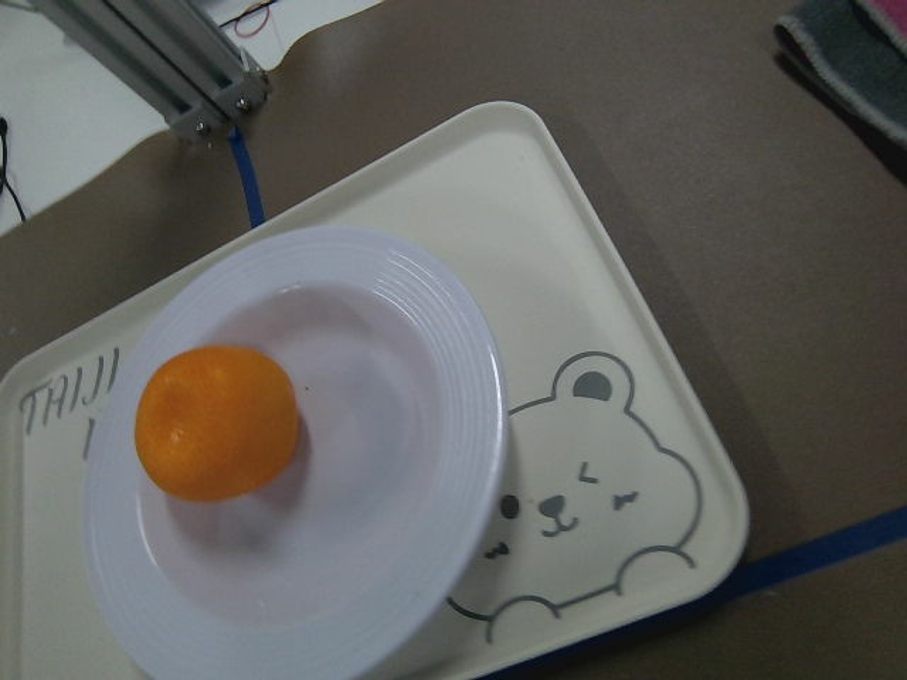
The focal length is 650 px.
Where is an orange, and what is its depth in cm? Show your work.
Pixel: (218, 414)
Edges: (136, 423), (298, 423)
Apparent size = 298 − 136 = 162 px
Real size ≈ 6.5 cm
Depth = focal length × real size ÷ apparent size = 650 × 6.5 ÷ 162 = 26.1 cm
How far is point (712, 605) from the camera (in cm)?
24.4
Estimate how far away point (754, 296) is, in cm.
27.7
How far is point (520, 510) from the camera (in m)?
0.279
